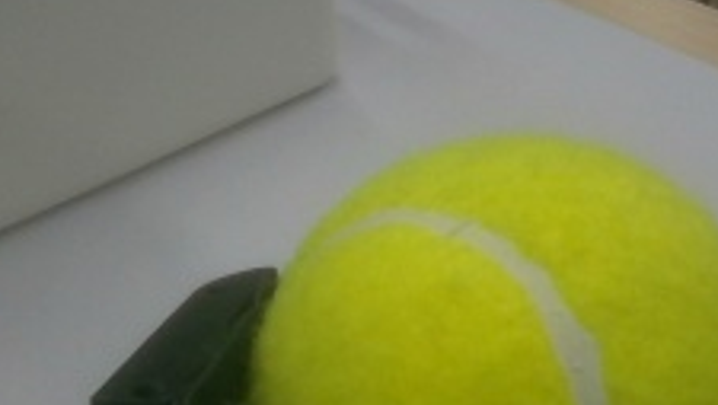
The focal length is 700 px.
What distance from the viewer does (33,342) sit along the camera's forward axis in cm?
24.2

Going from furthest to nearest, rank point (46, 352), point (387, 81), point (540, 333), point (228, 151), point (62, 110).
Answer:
1. point (387, 81)
2. point (228, 151)
3. point (62, 110)
4. point (46, 352)
5. point (540, 333)

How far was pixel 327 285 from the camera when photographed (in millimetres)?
76

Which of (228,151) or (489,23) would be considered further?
(489,23)

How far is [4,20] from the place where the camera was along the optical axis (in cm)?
24.4

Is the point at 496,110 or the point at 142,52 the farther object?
the point at 496,110

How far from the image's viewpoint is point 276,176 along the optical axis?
0.971 ft

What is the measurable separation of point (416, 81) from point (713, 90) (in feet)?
0.469

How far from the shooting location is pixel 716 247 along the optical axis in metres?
0.075

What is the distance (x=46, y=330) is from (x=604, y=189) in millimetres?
221

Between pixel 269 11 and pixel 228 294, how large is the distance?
0.762 ft

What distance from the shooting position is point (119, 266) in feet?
0.871

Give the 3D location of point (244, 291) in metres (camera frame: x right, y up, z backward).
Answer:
(-0.015, -0.012, -0.091)

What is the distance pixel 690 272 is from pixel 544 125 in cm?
24.7

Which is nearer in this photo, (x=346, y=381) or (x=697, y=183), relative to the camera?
(x=346, y=381)

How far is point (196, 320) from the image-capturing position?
0.084m

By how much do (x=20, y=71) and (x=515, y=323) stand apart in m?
0.236

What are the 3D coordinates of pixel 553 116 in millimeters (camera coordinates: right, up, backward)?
(90, 39, -314)

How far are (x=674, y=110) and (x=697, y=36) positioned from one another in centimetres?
12.8

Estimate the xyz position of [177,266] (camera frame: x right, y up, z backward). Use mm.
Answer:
(-65, -24, -263)

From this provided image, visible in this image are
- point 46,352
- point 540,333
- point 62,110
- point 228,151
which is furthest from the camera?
point 228,151

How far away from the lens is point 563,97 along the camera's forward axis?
325mm

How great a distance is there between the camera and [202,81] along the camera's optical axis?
30.1 centimetres
